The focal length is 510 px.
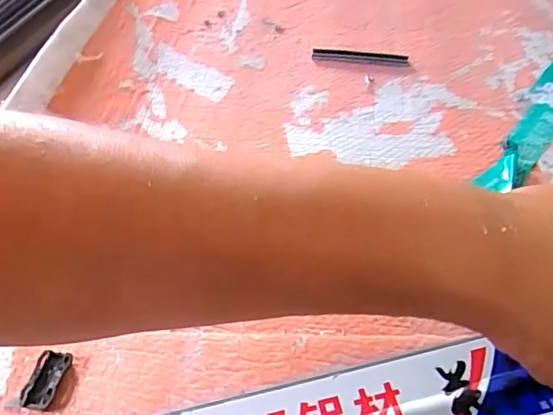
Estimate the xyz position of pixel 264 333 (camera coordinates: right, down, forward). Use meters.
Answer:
(-0.007, 0.075, 0.307)

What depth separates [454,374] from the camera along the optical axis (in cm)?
20.5

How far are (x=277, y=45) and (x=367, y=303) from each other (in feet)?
1.363

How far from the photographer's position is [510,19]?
515 millimetres

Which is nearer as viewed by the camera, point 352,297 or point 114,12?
point 352,297

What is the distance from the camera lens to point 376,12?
1.778ft

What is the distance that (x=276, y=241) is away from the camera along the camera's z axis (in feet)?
0.447

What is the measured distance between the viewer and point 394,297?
0.143 metres

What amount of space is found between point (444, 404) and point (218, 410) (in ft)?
0.287

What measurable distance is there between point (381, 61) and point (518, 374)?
1.118 feet

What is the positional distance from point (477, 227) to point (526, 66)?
0.396m

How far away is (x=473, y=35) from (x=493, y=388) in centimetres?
39.8

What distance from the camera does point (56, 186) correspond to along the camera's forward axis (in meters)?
0.142

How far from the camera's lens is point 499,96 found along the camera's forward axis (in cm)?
43.8

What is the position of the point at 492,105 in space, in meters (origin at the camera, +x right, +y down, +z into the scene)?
(0.182, -0.085, 0.431)

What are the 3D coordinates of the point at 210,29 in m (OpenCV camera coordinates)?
(-0.071, -0.191, 0.551)

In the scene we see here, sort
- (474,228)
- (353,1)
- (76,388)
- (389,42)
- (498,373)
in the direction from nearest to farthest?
1. (474,228)
2. (498,373)
3. (76,388)
4. (389,42)
5. (353,1)

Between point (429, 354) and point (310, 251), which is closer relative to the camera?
point (310, 251)

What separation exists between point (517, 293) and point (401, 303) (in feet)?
0.099

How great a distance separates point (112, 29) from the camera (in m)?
0.524

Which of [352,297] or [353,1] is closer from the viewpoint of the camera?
[352,297]

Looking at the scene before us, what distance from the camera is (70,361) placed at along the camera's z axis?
0.980 ft

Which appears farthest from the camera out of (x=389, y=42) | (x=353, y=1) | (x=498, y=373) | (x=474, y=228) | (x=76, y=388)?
(x=353, y=1)
